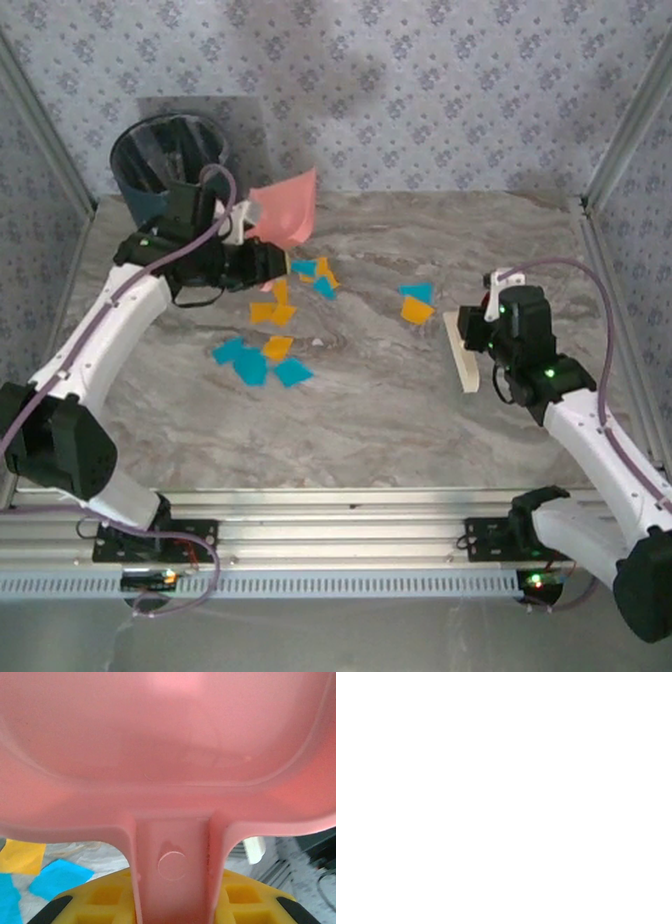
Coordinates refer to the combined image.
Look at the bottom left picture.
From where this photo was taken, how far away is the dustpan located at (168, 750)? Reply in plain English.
0.083 meters.

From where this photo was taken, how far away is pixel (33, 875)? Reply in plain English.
0.258 meters.

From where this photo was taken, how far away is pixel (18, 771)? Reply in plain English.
0.071 meters.

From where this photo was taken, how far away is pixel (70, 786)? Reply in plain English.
0.079 meters.

